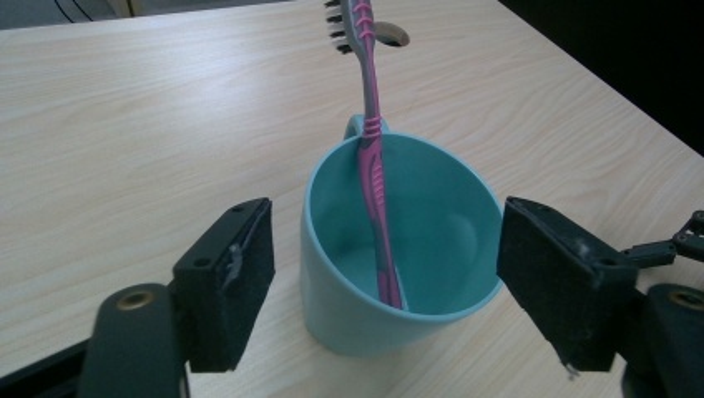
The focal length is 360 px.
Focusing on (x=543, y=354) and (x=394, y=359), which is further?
(x=543, y=354)

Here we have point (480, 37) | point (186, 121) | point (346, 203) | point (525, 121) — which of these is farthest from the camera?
point (480, 37)

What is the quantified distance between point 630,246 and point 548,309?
0.301 metres

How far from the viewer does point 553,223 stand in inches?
3.40

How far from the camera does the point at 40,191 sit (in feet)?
0.711

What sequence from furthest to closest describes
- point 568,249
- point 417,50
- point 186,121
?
point 417,50 > point 186,121 > point 568,249

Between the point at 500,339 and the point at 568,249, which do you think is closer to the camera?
the point at 568,249

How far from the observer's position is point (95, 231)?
21.0cm

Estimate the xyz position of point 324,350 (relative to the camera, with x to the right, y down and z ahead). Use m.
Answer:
(-0.016, 0.085, 0.202)

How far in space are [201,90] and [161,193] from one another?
0.342 feet

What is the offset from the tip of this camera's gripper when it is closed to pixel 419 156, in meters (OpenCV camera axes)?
(0.023, -0.028, 0.062)

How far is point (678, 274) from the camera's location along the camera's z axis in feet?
0.999

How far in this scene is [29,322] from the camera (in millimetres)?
178

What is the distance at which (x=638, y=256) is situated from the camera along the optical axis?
10.48 inches

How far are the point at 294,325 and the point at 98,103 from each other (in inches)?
8.54

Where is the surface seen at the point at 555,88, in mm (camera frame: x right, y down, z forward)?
(245, -134, 432)

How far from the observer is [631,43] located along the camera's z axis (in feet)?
1.748

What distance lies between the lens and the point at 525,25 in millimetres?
515

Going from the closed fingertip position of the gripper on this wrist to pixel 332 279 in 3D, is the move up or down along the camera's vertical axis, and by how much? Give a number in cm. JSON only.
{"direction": "down", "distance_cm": 2.0}

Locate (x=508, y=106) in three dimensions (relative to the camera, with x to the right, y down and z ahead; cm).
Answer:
(16.8, -10.0, 38.6)

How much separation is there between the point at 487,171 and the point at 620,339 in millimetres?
263

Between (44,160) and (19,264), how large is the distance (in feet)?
0.239

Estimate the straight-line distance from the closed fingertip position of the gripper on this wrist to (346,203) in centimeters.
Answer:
8.4

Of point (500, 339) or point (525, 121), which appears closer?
point (500, 339)

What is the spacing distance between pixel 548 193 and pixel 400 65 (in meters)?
0.195

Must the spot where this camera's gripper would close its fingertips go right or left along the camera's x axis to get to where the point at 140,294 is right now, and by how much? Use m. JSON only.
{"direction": "left", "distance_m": 0.049}

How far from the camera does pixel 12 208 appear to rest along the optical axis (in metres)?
0.208
